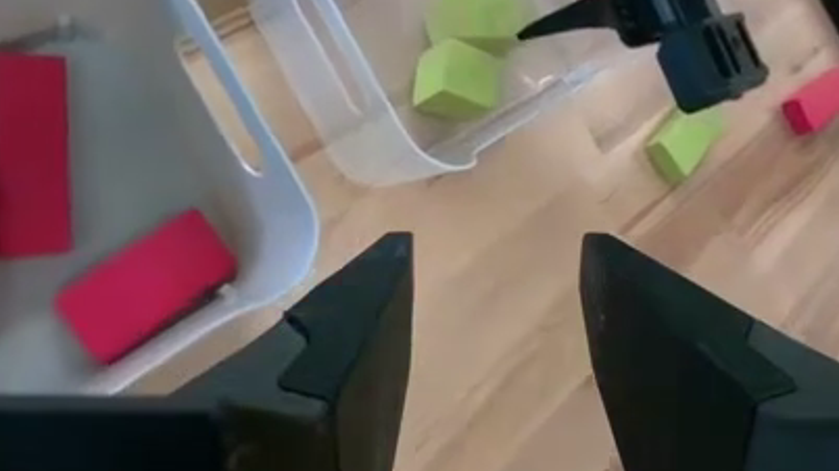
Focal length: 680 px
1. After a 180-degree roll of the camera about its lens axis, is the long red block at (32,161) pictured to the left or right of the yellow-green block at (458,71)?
right
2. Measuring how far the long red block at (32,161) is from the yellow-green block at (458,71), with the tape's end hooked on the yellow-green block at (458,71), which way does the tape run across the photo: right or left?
left
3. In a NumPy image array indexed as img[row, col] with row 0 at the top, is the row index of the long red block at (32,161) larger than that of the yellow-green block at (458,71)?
yes
